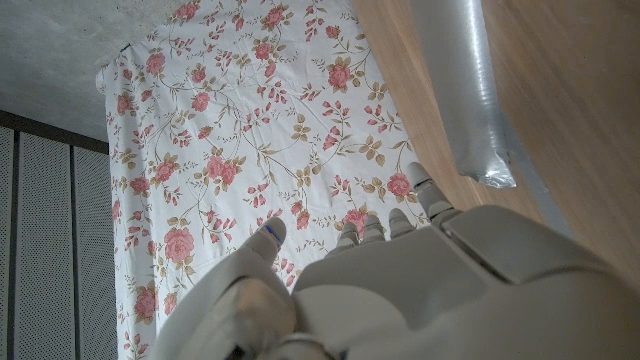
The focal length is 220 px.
Query: Which is nearer in depth, pixel column 570, row 34 or pixel column 314, row 139? Answer in JSON.
Result: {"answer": "pixel column 570, row 34"}
Query: Pixel column 377, row 16 further away than pixel column 291, row 25? Answer in JSON.
Result: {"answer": false}
Query: Is pixel column 162, row 191 nearer the camera than pixel column 461, row 203, or is it the reverse? Answer in JSON.
Result: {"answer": "pixel column 461, row 203"}
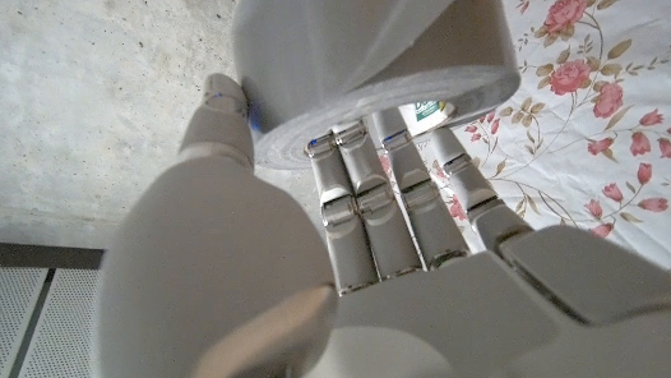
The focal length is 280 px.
Query: Which is nearer in depth, pixel column 536, row 19 or pixel column 634, row 69? Answer in JSON.
Result: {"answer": "pixel column 634, row 69"}
Query: Pixel column 84, row 175 further away than pixel column 124, row 32? Answer in JSON.
Result: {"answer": true}
Query: Is pixel column 41, row 120 nearer the camera than pixel column 79, row 282, or is it the reverse? Answer in JSON.
Result: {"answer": "pixel column 41, row 120"}
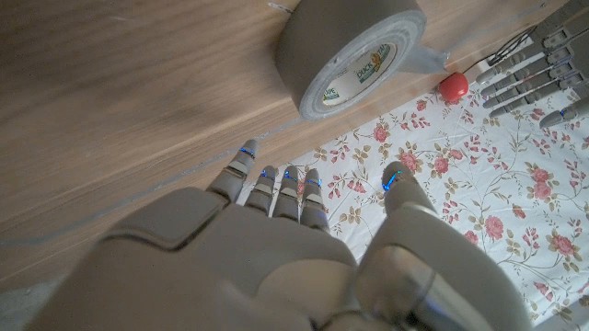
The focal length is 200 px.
Query: Which is nearer in depth, pixel column 94, row 205 or pixel column 417, row 170? Answer in JSON.
Result: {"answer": "pixel column 94, row 205"}
Query: Pixel column 148, row 174 further away than pixel column 467, row 165? Answer in JSON.
Result: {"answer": false}
Query: Is pixel column 89, row 121 nearer the camera than pixel column 479, row 195, or is it the reverse? Answer in JSON.
Result: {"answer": "pixel column 89, row 121"}
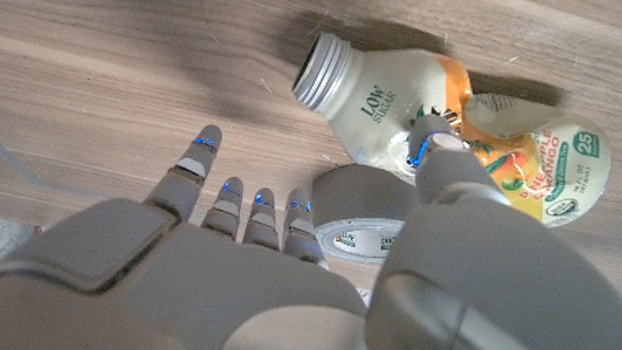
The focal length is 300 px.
Query: Which is nearer in depth, pixel column 93, row 165 or pixel column 99, row 69? Answer in JSON.
Result: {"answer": "pixel column 99, row 69"}
Query: Pixel column 367, row 105 further away than pixel column 34, row 218? Answer in JSON.
Result: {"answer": false}
Query: Is pixel column 285, row 190 nearer the camera than pixel column 508, row 61, or is it the reverse? Answer in JSON.
Result: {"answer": "pixel column 508, row 61"}
